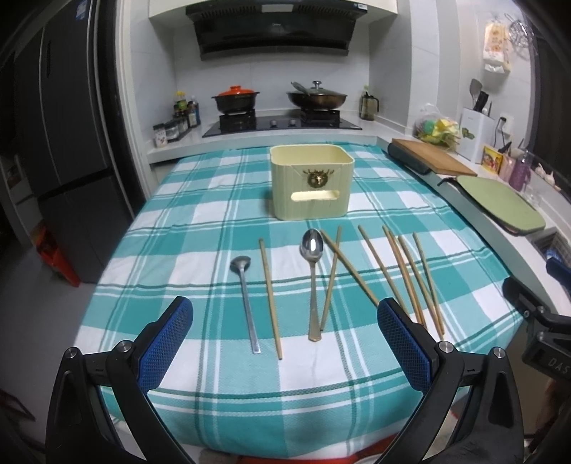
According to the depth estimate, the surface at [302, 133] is 846 millimetres from the camera.
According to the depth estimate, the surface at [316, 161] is 493 millimetres from the camera.
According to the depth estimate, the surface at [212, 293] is 309 millimetres from the camera.
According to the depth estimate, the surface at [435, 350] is 61 millimetres from the camera.
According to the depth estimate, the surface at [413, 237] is 403 millimetres from the camera.
